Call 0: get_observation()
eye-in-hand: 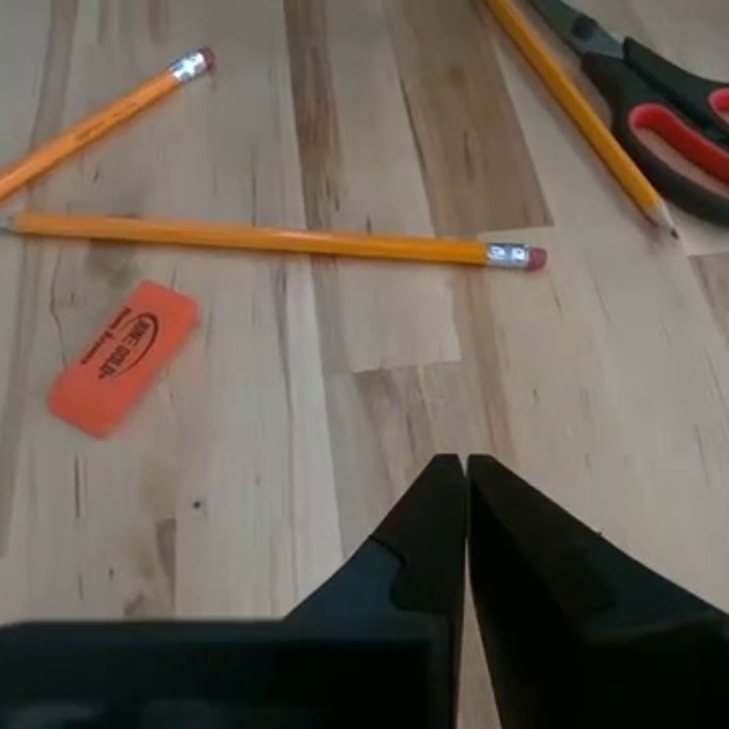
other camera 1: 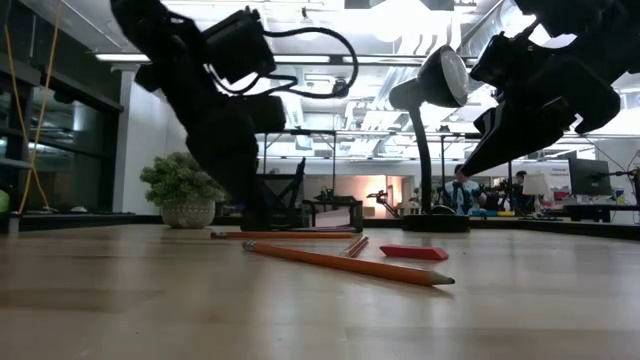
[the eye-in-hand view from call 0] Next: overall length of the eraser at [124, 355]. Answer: approx. 5.0 centimetres
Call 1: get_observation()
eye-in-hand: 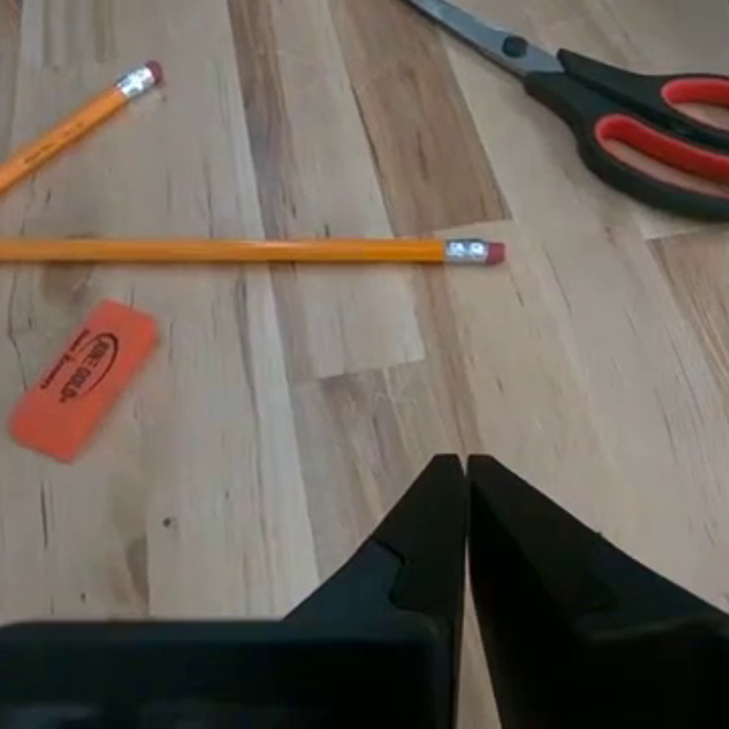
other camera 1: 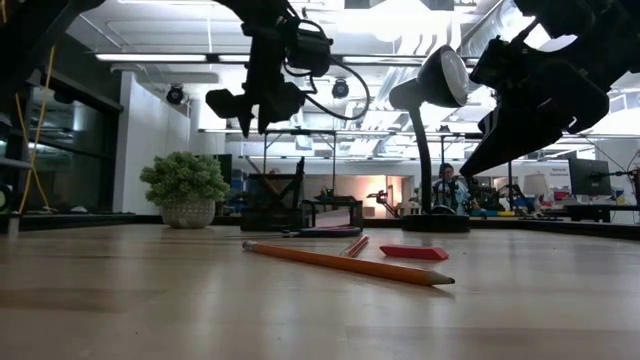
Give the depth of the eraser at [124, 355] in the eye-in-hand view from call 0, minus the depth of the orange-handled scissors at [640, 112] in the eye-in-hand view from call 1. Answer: -5.8 centimetres
